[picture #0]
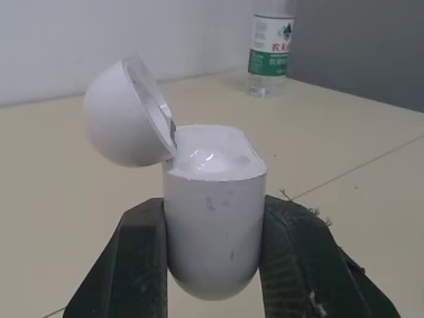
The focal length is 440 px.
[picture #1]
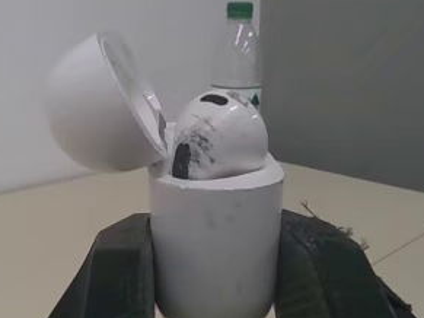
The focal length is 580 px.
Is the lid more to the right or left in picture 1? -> left
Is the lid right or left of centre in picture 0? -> left
